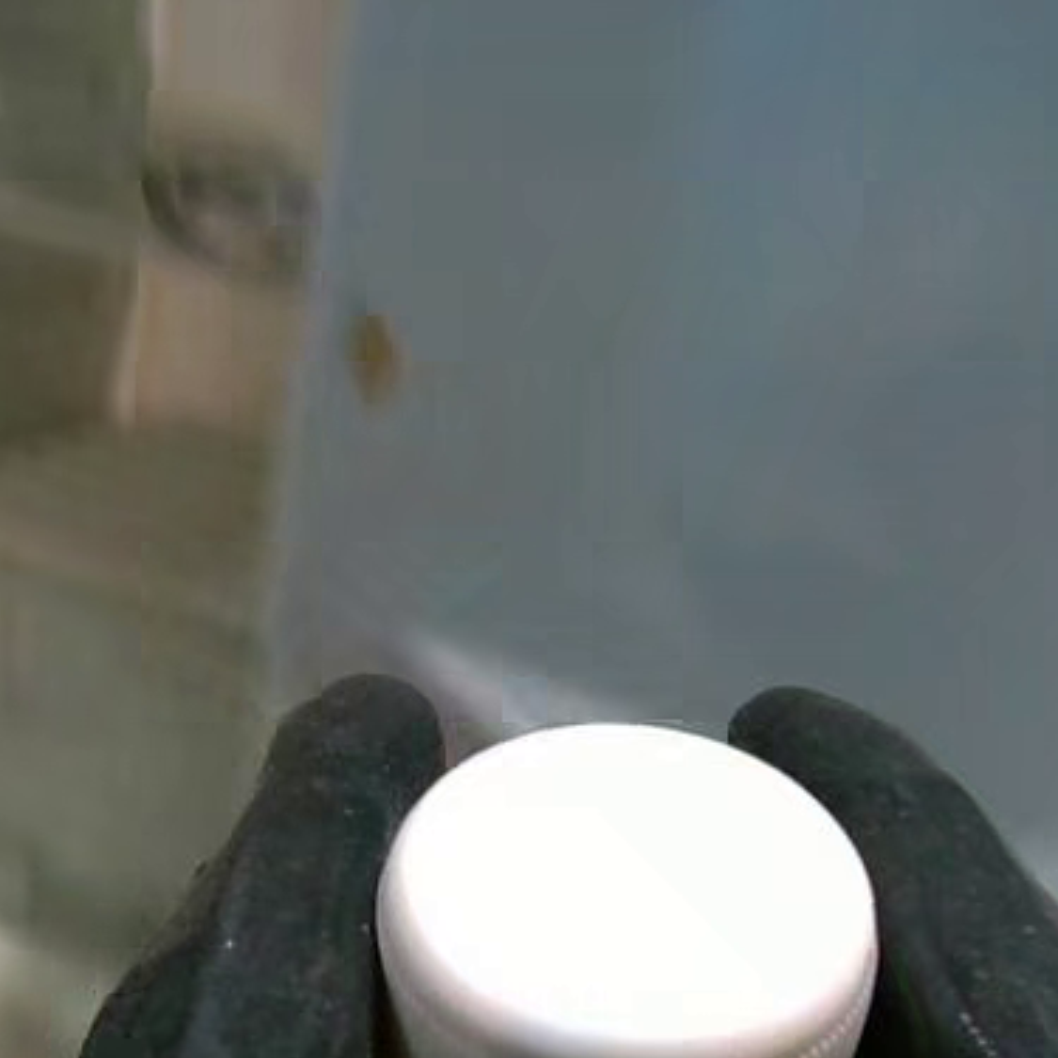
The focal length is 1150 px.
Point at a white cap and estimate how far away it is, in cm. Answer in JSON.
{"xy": [624, 915], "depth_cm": 6.3}
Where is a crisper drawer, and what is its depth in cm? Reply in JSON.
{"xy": [55, 732], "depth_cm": 59.8}
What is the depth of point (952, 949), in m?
0.063
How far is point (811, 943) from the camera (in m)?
0.061
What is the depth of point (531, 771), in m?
0.073
